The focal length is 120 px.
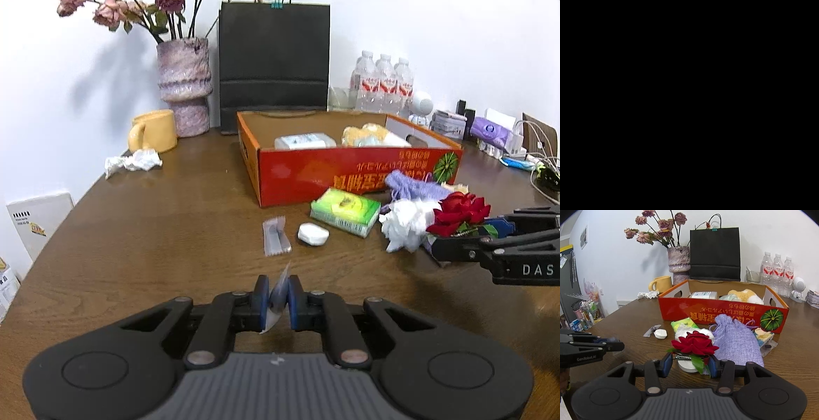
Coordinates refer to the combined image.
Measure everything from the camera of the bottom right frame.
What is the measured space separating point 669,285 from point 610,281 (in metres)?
0.960

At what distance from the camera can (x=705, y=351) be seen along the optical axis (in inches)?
4.70

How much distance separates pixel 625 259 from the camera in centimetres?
85.3

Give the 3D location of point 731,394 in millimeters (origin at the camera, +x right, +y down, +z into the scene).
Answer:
(22, 36, 53)

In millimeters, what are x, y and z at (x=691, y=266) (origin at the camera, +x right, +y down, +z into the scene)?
(11, -309, 572)

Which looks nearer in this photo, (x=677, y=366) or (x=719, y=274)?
(x=677, y=366)

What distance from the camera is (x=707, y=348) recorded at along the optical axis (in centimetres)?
12.3

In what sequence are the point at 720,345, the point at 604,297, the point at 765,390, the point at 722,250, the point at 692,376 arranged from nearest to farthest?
the point at 765,390 < the point at 692,376 < the point at 720,345 < the point at 722,250 < the point at 604,297

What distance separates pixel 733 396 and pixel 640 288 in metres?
1.074

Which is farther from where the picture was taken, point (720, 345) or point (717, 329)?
point (717, 329)

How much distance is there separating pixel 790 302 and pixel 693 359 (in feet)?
1.973

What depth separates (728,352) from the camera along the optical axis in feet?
0.592

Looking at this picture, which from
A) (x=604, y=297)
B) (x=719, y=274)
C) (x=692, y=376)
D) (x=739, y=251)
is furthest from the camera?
(x=604, y=297)

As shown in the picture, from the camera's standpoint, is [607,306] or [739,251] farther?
[607,306]

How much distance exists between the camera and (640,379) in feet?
0.561

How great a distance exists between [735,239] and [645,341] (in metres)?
0.548

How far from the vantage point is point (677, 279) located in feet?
2.133

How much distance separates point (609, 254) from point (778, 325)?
1.451 meters

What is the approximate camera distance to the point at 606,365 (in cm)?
20.1

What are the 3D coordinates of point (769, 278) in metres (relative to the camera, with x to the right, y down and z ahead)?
(0.410, -0.249, 0.484)

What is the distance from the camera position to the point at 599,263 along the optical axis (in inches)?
40.19

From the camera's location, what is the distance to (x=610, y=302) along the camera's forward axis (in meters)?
1.278

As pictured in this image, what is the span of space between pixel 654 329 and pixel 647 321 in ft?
0.218
